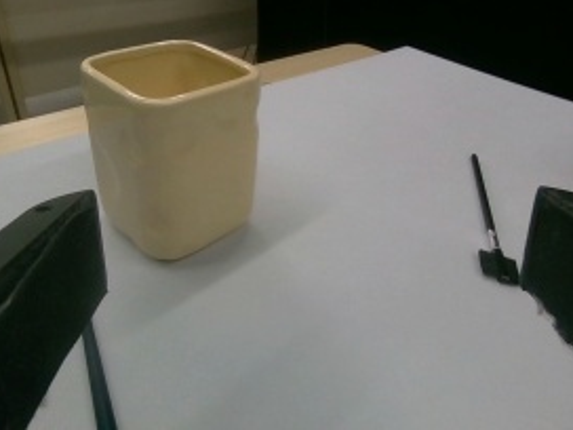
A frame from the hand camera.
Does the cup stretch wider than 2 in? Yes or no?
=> yes
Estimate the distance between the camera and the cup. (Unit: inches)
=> The depth of the cup is 9.2 in.
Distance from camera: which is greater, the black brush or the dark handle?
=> Between the black brush and the dark handle, the one lying at greater depth is the black brush.
